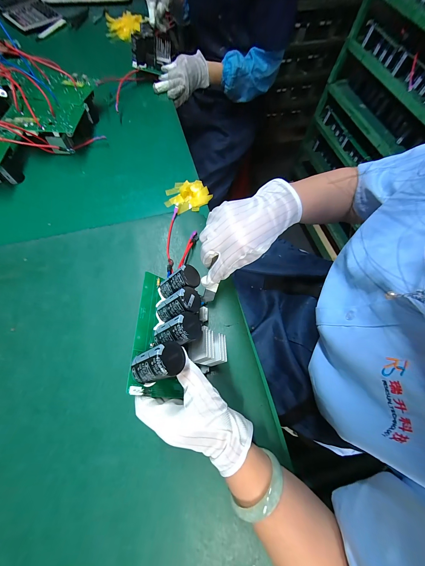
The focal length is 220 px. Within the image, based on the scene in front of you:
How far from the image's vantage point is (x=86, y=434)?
28.1 centimetres

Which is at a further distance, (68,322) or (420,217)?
(68,322)

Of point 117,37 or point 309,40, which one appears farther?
point 309,40

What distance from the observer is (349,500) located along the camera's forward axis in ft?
0.74

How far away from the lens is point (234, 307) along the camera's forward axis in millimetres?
366

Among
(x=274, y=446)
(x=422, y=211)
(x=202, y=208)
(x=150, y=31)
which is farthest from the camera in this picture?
(x=150, y=31)

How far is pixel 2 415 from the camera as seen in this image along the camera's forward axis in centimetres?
28.9

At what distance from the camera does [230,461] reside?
227 millimetres

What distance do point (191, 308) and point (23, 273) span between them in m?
0.33

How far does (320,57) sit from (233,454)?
1.68 m

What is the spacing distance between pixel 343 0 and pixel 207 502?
69.34 inches

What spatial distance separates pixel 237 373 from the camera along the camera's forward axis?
1.041 ft

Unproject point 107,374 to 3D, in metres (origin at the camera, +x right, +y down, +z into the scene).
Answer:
(-0.157, 0.137, 0.315)

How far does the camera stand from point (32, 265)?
0.38 meters

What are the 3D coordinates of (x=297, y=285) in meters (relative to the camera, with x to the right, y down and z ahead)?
(0.182, 0.006, 0.466)

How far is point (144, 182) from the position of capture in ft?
1.57

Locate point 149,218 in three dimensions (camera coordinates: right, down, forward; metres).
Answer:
(-0.128, -0.128, 0.435)

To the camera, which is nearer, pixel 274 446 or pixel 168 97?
pixel 274 446

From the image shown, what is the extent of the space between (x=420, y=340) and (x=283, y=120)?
155.0 cm

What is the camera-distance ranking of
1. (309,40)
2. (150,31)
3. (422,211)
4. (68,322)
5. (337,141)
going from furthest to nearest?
(309,40) > (337,141) > (150,31) > (68,322) > (422,211)

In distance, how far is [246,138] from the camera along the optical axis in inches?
32.00

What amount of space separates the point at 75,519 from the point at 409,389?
39.1 centimetres

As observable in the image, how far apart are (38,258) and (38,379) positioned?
210 millimetres
